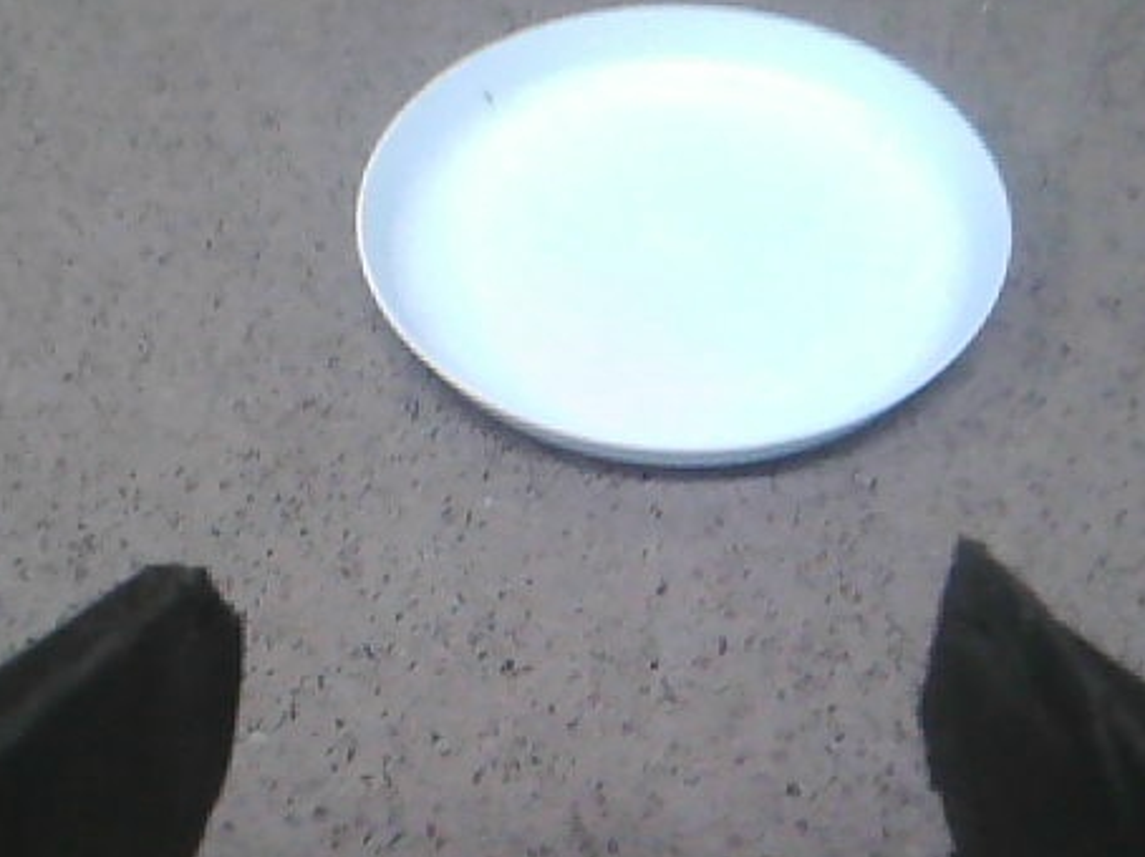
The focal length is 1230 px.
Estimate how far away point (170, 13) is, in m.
0.449
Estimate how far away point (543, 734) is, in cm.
27.3
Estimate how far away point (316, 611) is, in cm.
29.4
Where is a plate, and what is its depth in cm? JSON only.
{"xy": [679, 233], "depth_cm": 37.3}
